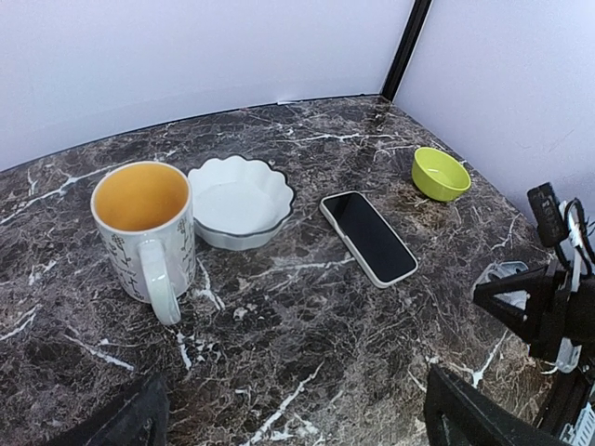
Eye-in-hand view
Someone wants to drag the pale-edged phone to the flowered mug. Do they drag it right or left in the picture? left
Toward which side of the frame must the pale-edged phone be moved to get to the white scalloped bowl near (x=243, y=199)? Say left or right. left
